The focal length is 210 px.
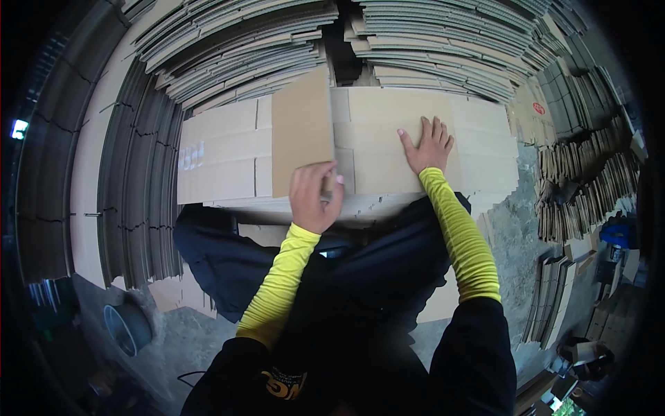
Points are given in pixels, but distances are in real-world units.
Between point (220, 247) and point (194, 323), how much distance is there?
41.50 inches

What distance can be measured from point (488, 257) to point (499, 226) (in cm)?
118.5

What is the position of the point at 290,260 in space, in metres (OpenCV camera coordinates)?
(-0.070, 0.088, 0.381)

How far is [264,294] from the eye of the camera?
37.1 centimetres

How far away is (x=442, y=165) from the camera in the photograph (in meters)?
0.44

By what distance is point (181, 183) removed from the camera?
51.4 cm

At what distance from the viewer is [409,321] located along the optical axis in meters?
0.43

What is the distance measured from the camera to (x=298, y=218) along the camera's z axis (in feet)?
1.25

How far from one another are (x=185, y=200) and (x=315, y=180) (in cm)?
42.2

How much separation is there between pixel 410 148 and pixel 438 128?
9.8 centimetres

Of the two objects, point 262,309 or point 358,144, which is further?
point 358,144

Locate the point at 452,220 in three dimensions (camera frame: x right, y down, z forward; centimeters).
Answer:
(23.2, 1.5, 35.1)

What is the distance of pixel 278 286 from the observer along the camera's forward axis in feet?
1.22

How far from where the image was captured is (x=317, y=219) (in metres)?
0.37

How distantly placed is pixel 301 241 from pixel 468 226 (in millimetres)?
307

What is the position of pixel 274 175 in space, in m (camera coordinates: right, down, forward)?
(-0.124, -0.085, 0.477)

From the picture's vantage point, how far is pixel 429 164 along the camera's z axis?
0.43 metres

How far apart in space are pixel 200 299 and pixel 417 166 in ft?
3.91

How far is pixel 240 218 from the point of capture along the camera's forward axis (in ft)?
2.47
